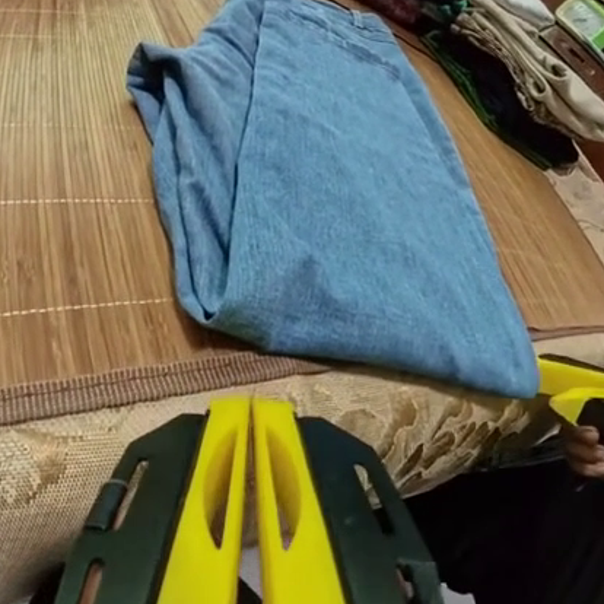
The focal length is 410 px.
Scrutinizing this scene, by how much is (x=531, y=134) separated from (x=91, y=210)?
1.101 meters

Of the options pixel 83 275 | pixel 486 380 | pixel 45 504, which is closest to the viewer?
pixel 45 504

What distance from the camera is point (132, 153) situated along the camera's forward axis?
27.9 centimetres

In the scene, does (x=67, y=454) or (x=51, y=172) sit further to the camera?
(x=51, y=172)

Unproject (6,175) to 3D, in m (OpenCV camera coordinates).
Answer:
(-0.177, -0.090, 0.215)

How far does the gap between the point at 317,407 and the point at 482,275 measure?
26.5 centimetres

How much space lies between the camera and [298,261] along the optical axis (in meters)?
0.261

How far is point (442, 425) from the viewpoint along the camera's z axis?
326 millimetres

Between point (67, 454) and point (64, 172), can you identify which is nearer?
point (67, 454)

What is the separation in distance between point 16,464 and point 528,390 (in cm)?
42.1

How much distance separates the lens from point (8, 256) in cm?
18.9

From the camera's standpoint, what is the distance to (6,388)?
0.153m

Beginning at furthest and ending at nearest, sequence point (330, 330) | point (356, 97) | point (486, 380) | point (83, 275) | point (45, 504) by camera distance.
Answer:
point (356, 97) > point (486, 380) > point (330, 330) > point (83, 275) > point (45, 504)

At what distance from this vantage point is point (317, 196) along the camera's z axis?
319 mm

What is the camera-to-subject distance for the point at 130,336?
20.3cm

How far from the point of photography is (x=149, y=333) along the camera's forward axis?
21.0cm

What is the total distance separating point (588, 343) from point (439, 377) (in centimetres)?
46.2

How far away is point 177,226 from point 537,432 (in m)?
0.516

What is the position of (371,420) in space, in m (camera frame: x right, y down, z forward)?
(0.049, 0.079, 0.272)

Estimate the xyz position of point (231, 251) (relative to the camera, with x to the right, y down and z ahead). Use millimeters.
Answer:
(-41, -30, 242)

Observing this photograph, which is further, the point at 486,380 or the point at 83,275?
the point at 486,380

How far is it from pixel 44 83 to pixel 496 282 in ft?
1.523

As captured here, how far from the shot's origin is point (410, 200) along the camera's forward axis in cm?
40.6
